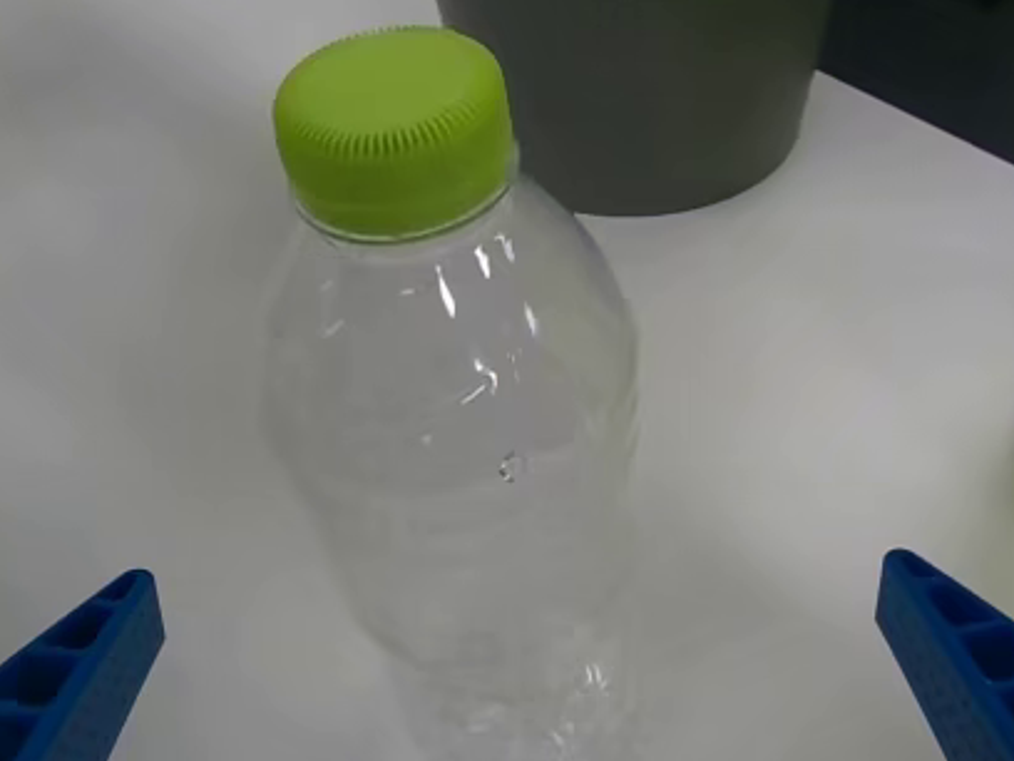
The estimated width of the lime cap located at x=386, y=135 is 3 cm.
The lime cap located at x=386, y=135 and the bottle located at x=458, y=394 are 4 cm apart.
